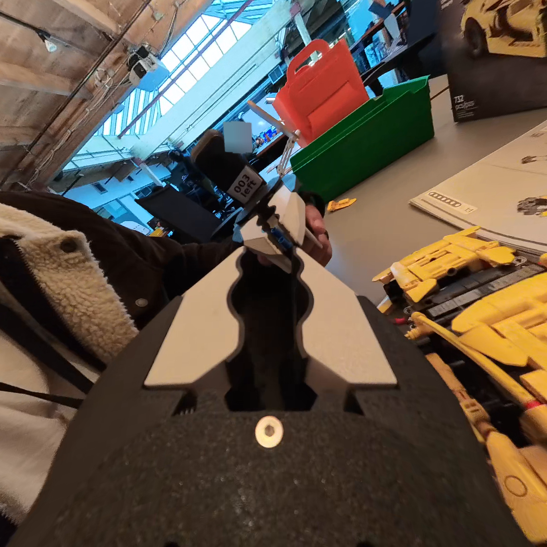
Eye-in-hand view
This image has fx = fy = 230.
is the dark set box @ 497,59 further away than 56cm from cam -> nope
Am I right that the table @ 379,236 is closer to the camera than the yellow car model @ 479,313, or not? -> nope
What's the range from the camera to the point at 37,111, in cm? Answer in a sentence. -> From the viewpoint of this photo, the point at 37,111 is 375.1cm away.
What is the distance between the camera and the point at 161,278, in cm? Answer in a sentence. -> The depth of the point at 161,278 is 36.9cm.
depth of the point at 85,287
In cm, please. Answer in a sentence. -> The point at 85,287 appears at a camera distance of 25.0cm.
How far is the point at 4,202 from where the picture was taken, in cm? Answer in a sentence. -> The depth of the point at 4,202 is 27.8cm.
